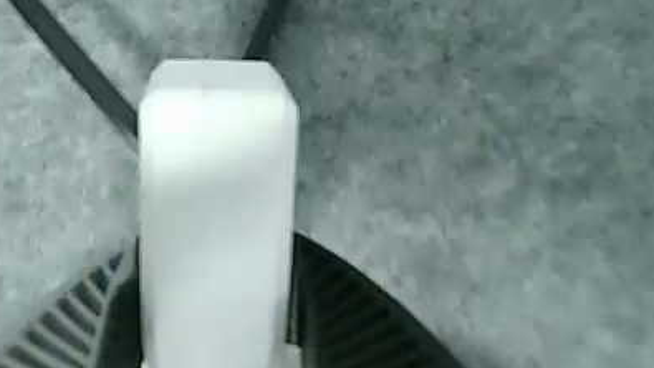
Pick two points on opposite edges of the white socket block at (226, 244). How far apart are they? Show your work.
Physical span ≈ 2.2 cm
Edge pixels: (139, 244), (290, 244)
Apparent span = 290 − 139 = 151 px
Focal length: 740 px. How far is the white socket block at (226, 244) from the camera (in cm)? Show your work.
Depth = focal length × physical span ÷ apparent span = 740 × 2.2 ÷ 151 = 10.8 cm
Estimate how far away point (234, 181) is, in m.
0.105
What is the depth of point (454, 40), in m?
0.147
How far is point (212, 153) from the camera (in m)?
0.104
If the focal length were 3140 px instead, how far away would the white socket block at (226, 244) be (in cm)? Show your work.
Depth = focal length × physical span ÷ apparent span = 3140 × 2.2 ÷ 151 = 45.7 cm
